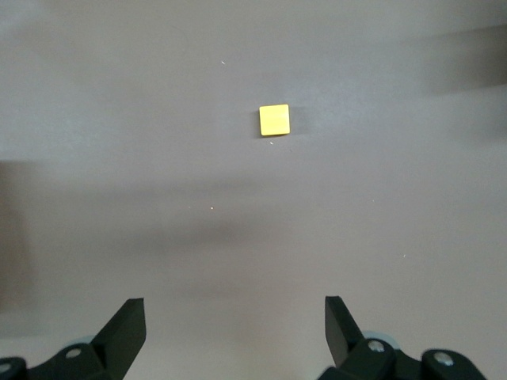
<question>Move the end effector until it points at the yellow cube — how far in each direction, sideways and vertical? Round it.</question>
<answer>Right: 5 cm, then up: 13 cm</answer>
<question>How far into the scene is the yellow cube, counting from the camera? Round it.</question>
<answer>53 cm</answer>
